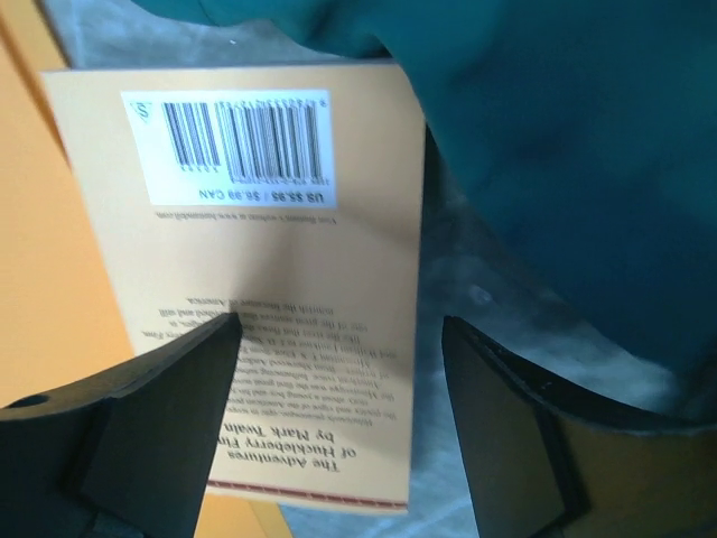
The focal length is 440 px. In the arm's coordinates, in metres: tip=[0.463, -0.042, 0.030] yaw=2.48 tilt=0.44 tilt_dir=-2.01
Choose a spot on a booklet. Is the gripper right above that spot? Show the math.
Booklet: pixel (250, 191)
Where the gripper would land: (339, 324)
Error right in the image ≈ -0.024 m
Error up in the image ≈ 0.047 m
Image right, in the arm's axes = (cos(yaw), sin(yaw)) = (cos(2.48), sin(2.48)) = (-0.789, 0.614)
Image up, in the arm's axes = (-sin(yaw), cos(yaw)) = (-0.614, -0.789)
Move = error right × image right + error up × image up = -0.024 × (-0.789, 0.614) + 0.047 × (-0.614, -0.789) = (-0.010, -0.052) m
Goal = tip + move = (0.463, -0.042) + (-0.010, -0.052) = (0.453, -0.094) m
Distance to move = √((-0.010)² + (-0.052)²) = 0.053 m
Lined up (within 0.02 m)? 0.053 ≥ 0.02, so no
